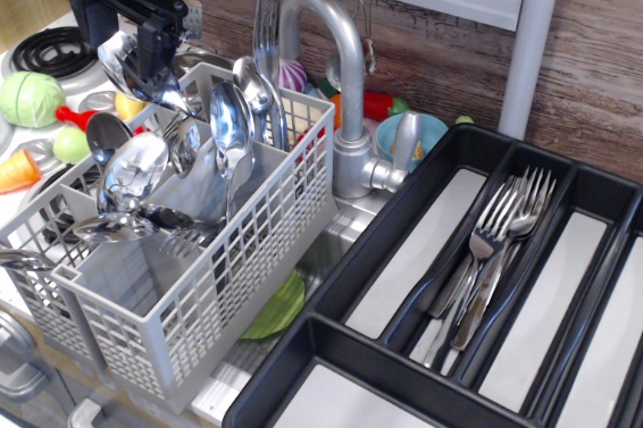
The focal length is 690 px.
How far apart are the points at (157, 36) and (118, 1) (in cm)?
3.9
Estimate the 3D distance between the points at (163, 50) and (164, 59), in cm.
0.9
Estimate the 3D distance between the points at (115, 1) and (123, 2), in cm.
0.5
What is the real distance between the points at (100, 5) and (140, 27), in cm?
6.0
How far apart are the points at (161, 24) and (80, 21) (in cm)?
7.4
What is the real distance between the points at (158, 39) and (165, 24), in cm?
1.1
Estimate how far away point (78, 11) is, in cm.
47.5
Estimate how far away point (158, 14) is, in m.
0.451
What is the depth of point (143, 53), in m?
0.468
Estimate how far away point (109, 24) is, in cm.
50.2
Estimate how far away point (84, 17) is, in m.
0.476
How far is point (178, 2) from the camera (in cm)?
44.4
